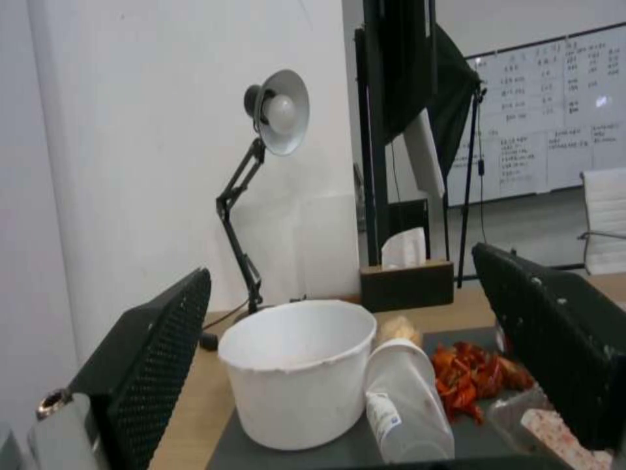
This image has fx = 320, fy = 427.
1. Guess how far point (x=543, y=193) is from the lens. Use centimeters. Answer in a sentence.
The depth of point (x=543, y=193) is 251.2 centimeters.
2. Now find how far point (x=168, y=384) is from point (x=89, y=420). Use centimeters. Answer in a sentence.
The vector from point (x=89, y=420) to point (x=168, y=384) has a length of 2.4 centimeters.
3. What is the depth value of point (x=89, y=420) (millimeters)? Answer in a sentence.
Looking through the camera, point (x=89, y=420) is about 63 millimeters away.
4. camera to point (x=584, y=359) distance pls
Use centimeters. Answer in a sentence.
From where the picture was taken, point (x=584, y=359) is about 7.6 centimeters away.
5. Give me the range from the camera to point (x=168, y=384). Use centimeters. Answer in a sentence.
In camera coordinates, point (x=168, y=384) has a depth of 8.6 centimeters.
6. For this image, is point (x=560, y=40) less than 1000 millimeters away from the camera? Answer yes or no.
no
